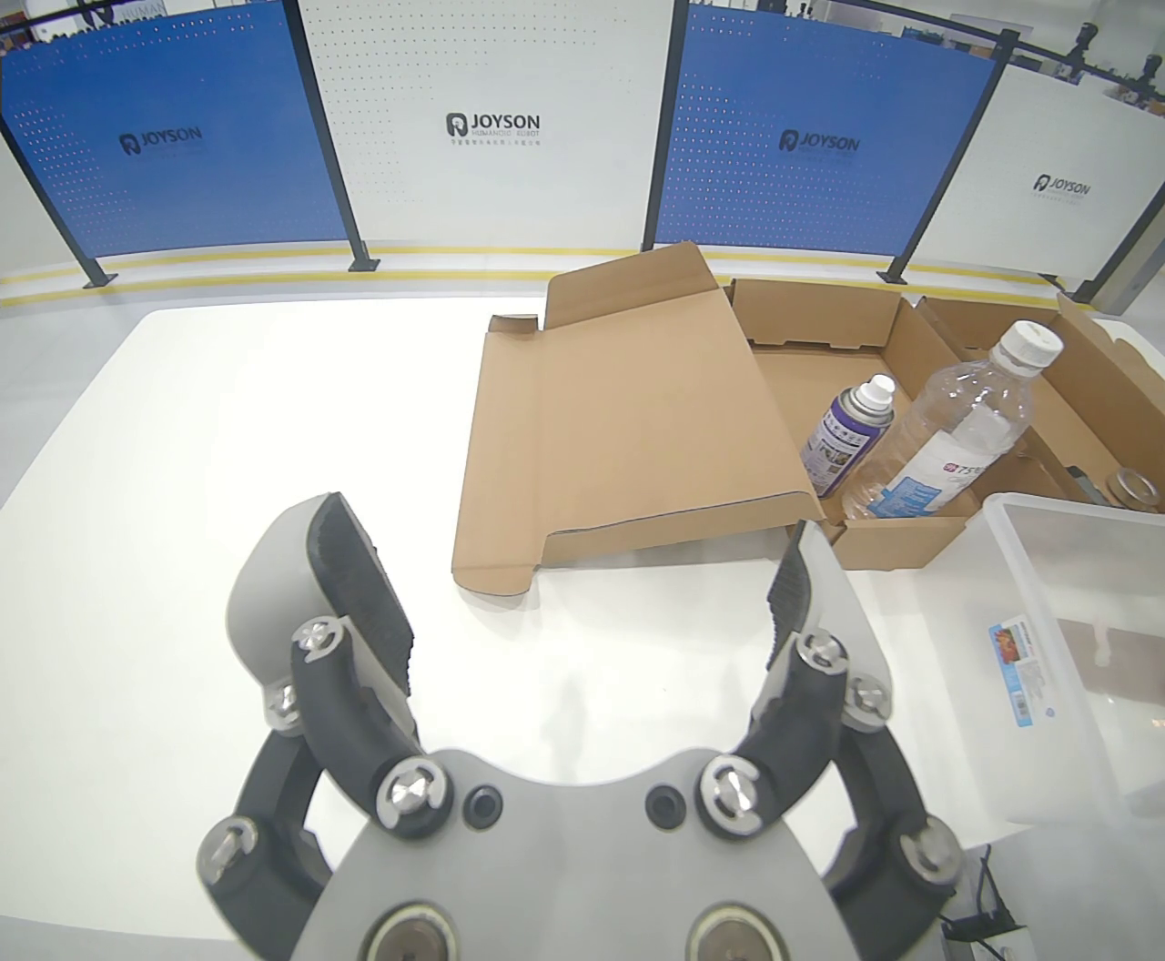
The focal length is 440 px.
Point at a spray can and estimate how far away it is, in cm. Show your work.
Position in the image: (859, 415)
Opposite edges: (825, 412), (870, 449)
Size in pixels = sqrt((870 - 825)^2 + (449 - 412)^2) = 58 px
Actual size ≈ 4.4 cm
Distance = focal length * actual size / size in pixels = 440 * 4.4 / 58 = 33.4 cm
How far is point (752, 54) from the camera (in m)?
1.58
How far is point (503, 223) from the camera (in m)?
2.10
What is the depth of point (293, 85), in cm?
160.3
